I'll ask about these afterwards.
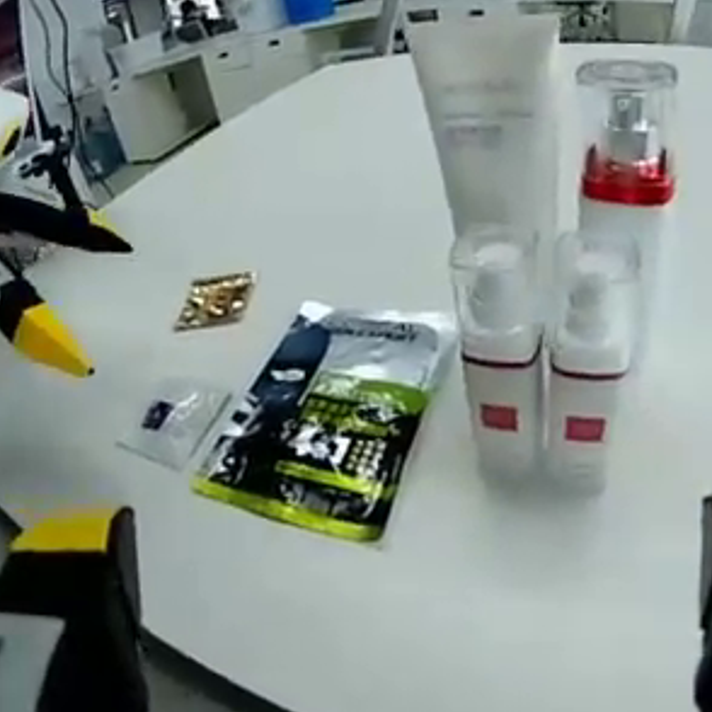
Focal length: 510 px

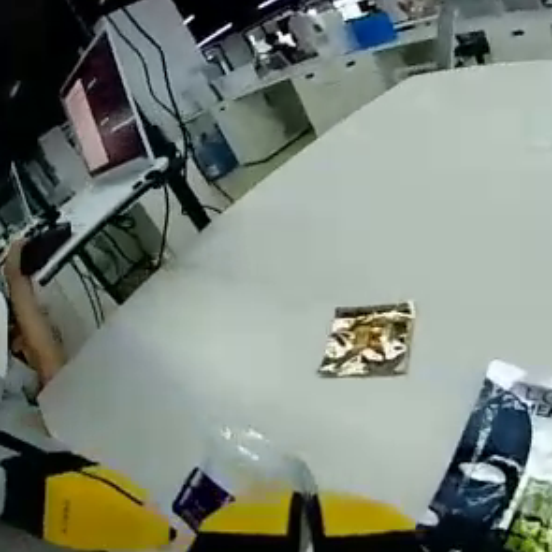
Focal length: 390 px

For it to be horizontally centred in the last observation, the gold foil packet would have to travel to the left.
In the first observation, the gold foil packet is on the left.
